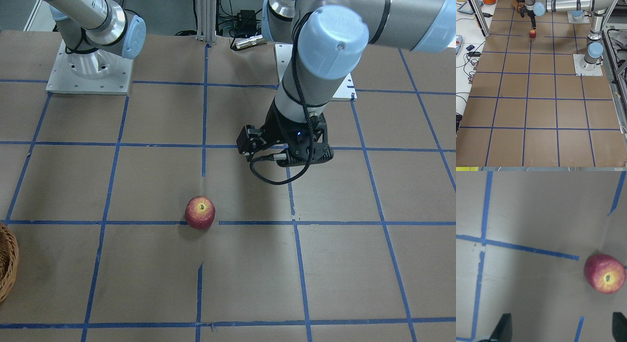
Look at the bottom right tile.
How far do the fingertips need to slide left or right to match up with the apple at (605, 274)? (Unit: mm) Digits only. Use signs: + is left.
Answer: -90
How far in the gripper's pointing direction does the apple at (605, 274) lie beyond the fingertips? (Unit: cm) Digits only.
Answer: 14.0
